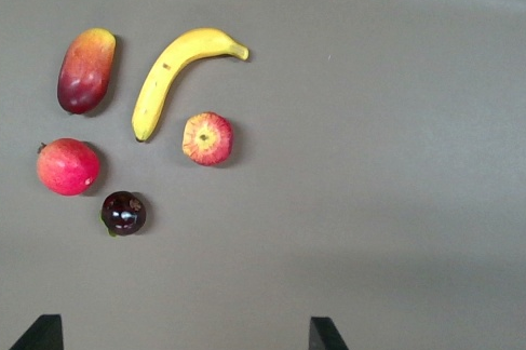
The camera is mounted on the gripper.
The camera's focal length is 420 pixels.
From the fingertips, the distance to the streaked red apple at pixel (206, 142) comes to 0.375 m.
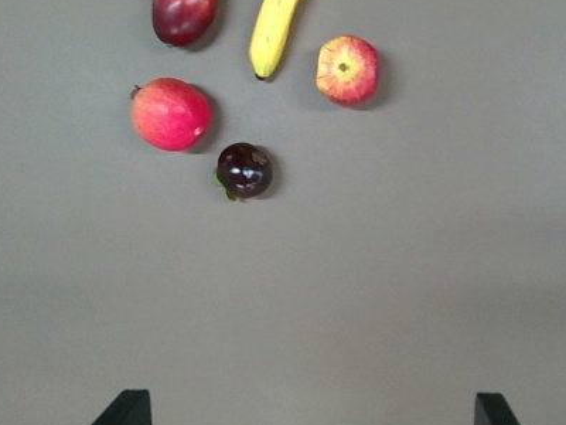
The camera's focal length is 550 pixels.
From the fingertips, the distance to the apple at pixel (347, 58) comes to 0.436 m.
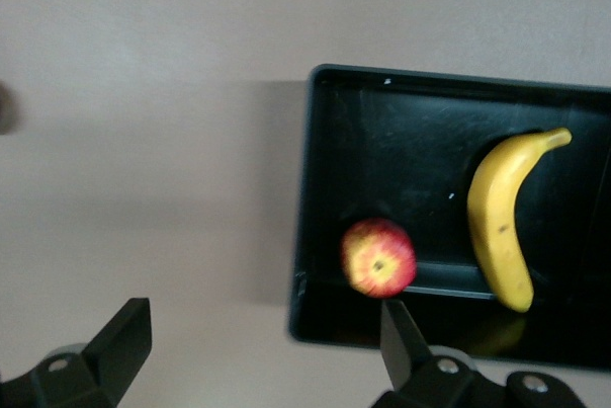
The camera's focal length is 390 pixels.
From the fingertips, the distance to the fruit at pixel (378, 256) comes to 0.219 m.
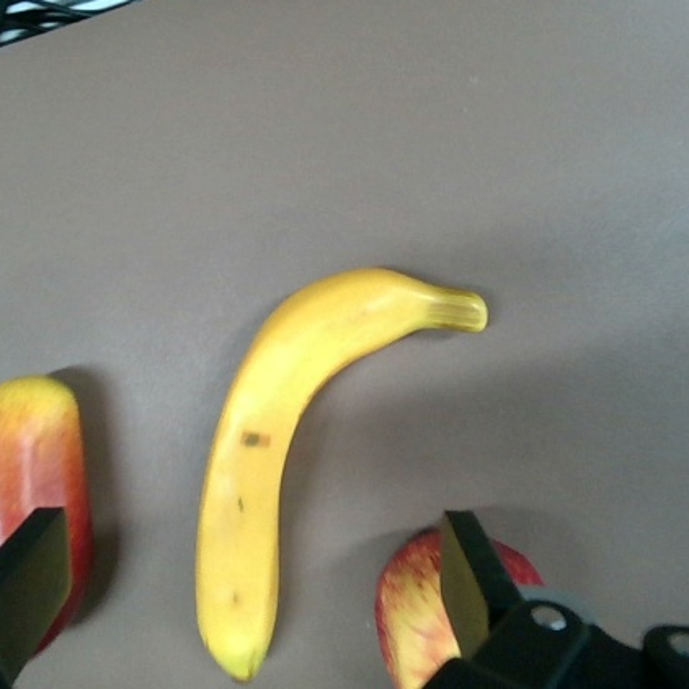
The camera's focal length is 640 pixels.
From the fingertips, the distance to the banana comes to 0.115 m.
